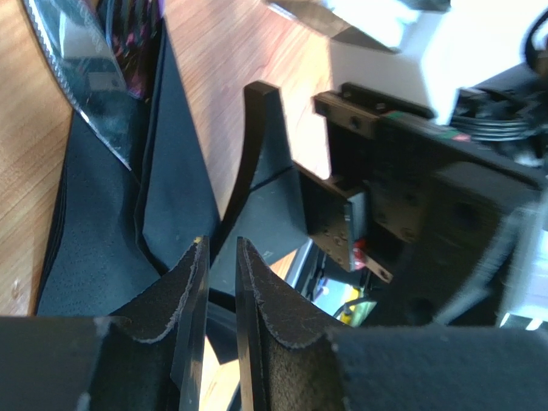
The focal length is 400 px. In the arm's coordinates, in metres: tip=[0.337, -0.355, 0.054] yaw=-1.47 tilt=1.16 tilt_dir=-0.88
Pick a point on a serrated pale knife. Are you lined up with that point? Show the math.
Serrated pale knife: pixel (81, 65)
Going straight down, the gripper lands at: (222, 246)
Error right in the image ≈ -0.025 m
Error up in the image ≈ 0.065 m
Image right, in the arm's axes = (cos(yaw), sin(yaw)) = (cos(-1.47), sin(-1.47)) = (0.101, -0.995)
Image up, in the arm's axes = (-sin(yaw), cos(yaw)) = (0.995, 0.101)
Move = error right × image right + error up × image up = -0.025 × (0.101, -0.995) + 0.065 × (0.995, 0.101) = (0.062, 0.031) m
Target = tip + move = (0.337, -0.355) + (0.062, 0.031) = (0.399, -0.324) m
Distance to move = √(0.062² + 0.031²) = 0.069 m
Lined up (within 0.02 m)? 0.069 ≥ 0.02, so no
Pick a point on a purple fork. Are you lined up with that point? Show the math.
Purple fork: pixel (136, 23)
Going straight down, the gripper lands at: (222, 246)
Error right in the image ≈ 0.002 m
Error up in the image ≈ 0.079 m
Image right, in the arm's axes = (cos(yaw), sin(yaw)) = (cos(-1.47), sin(-1.47)) = (0.101, -0.995)
Image up, in the arm's axes = (-sin(yaw), cos(yaw)) = (0.995, 0.101)
Move = error right × image right + error up × image up = 0.002 × (0.101, -0.995) + 0.079 × (0.995, 0.101) = (0.079, 0.006) m
Target = tip + move = (0.337, -0.355) + (0.079, 0.006) = (0.416, -0.349) m
Distance to move = √(0.079² + 0.006²) = 0.079 m
Lined up (within 0.02 m)? 0.079 ≥ 0.02, so no
